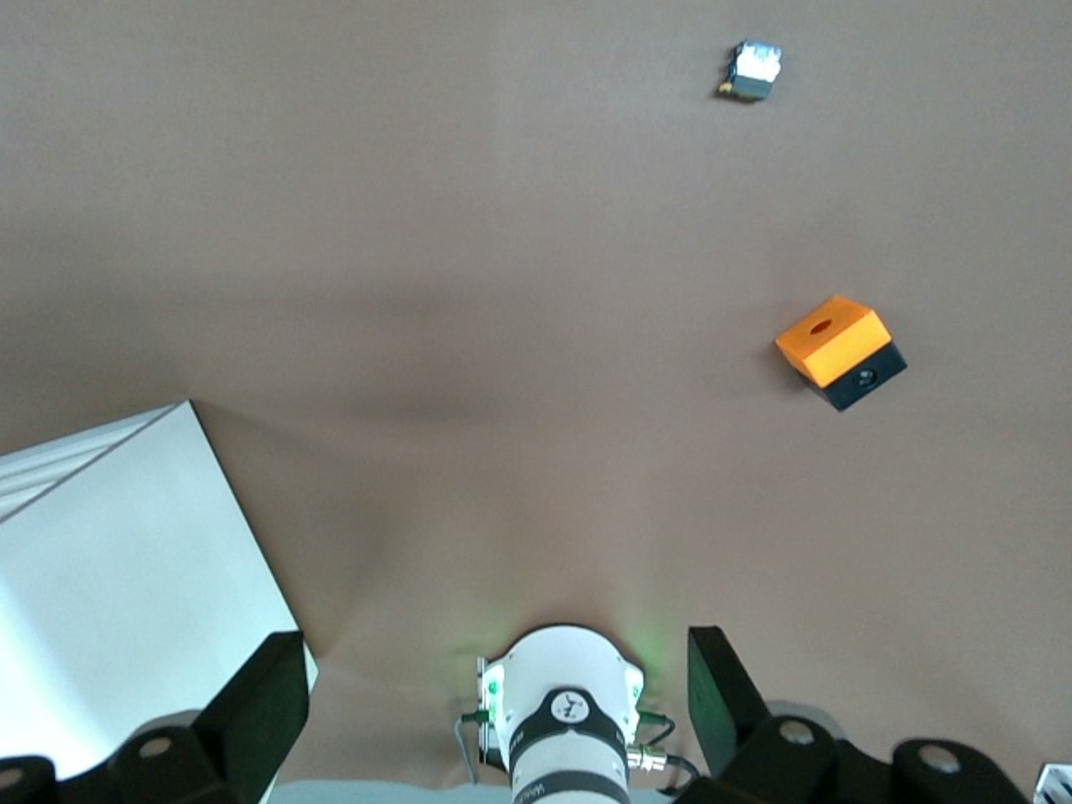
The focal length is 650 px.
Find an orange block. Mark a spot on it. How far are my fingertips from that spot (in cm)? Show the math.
Where the fingertips would meet: pixel (497, 640), depth ~ 16.4 cm
Orange block: pixel (843, 330), depth ~ 56.2 cm
Forward = object depth - fingertip depth = 56.2 - 16.4 = 39.8 cm
Right of the fingertips ~ 27.5 cm
Down from the fingertips ~ -12.4 cm
Total distance = sqrt(forward**2 + right**2 + down**2) = sqrt(39.8**2 + 27.5**2 + (-12.4)**2) = 49.9 cm
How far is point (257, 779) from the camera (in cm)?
12.2
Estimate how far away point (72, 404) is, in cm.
64.9
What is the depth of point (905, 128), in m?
0.57
